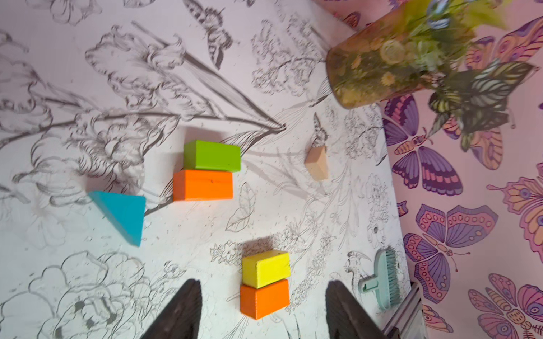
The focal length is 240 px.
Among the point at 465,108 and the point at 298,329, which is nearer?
the point at 298,329

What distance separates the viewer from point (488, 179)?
24.59 inches

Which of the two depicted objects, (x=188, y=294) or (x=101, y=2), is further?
(x=101, y=2)

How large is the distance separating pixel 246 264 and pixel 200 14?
0.31 m

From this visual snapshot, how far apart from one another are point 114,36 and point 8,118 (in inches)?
4.55

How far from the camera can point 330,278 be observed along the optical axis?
0.45m

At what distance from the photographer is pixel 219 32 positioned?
0.33 metres

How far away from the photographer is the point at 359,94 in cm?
52.4

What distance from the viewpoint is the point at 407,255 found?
773 millimetres

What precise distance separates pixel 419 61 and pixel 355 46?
123mm

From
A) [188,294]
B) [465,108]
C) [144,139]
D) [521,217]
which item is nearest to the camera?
[188,294]

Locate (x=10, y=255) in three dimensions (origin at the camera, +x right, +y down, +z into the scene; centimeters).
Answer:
(-19.0, 5.8, 17.4)

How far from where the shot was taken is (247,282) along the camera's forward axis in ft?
1.00

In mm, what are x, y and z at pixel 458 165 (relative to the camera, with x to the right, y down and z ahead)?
(504, -11, 664)

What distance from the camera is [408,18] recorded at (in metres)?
0.43

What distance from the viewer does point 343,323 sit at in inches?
3.30

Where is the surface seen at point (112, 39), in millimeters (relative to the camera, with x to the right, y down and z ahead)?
(-161, -123, 235)

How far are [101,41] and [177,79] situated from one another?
78 millimetres

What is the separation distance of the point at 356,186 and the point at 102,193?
1.643ft

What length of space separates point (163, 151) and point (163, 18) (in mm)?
150

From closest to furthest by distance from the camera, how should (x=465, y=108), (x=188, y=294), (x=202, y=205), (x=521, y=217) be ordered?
1. (x=188, y=294)
2. (x=202, y=205)
3. (x=465, y=108)
4. (x=521, y=217)

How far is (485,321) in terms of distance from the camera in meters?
0.66

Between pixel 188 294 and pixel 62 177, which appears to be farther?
pixel 62 177
